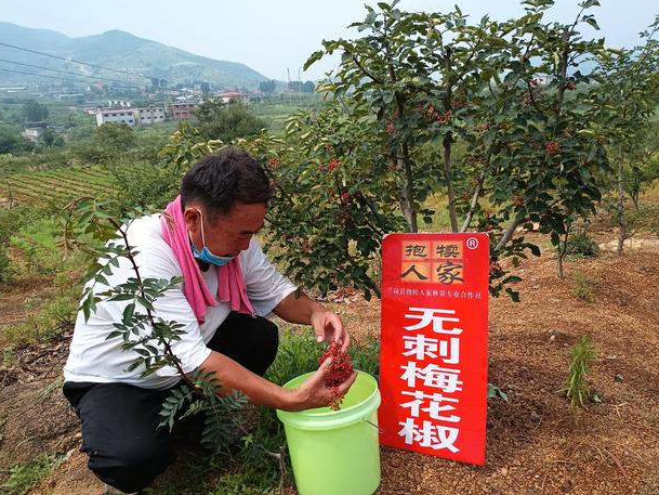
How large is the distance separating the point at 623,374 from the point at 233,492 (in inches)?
87.8

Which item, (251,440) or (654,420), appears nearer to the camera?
(251,440)

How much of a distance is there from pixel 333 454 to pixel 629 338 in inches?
100.0

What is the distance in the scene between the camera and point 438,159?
2.51 metres

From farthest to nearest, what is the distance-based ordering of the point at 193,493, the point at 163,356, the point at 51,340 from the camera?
the point at 51,340 > the point at 193,493 > the point at 163,356

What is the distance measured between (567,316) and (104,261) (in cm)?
314

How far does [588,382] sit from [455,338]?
1.09 m

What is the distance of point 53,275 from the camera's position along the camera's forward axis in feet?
24.6

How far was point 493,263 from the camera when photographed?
236 cm

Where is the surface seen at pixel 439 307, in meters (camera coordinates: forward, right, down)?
(2.04, 0.45, 0.24)

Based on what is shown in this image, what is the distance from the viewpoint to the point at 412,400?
2.12m

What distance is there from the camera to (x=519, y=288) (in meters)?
4.60

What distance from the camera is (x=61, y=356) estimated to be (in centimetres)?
383

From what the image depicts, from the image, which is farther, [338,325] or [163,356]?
[338,325]

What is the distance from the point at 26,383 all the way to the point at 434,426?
9.30ft

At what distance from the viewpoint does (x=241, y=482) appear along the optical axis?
203cm

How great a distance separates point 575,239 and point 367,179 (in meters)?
4.03

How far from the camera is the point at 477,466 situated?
6.76ft

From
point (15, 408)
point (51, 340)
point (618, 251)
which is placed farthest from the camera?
point (618, 251)

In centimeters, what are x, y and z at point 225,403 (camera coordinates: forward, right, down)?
(172, -36, 54)

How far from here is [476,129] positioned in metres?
2.11

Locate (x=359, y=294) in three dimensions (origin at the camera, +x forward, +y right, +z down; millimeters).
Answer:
(4864, 295, 452)

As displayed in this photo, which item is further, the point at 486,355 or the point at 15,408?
the point at 15,408
